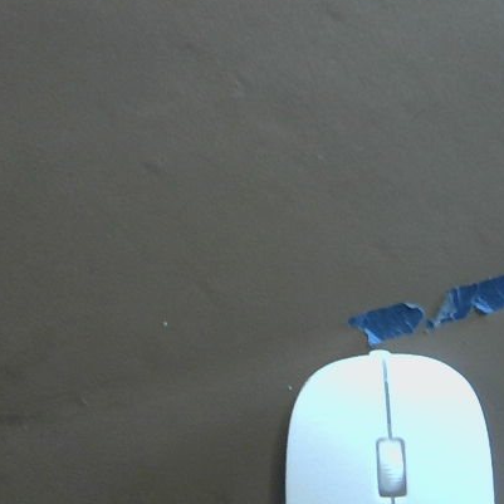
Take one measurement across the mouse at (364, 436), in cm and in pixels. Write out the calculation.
Physical span ≈ 5.5 cm
Endpoints: (288, 436), (488, 436)
Span in the image = 488 − 288 = 200 px
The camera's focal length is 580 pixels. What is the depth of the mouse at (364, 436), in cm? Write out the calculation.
Distance from the camera = focal length × physical span ÷ span in the image = 580 × 5.5 ÷ 200 = 15.9 cm
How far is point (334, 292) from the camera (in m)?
0.173
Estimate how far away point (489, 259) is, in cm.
17.3
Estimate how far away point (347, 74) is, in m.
0.166
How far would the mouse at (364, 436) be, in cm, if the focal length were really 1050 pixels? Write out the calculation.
Distance from the camera = focal length × physical span ÷ span in the image = 1050 × 5.5 ÷ 200 = 28.9 cm
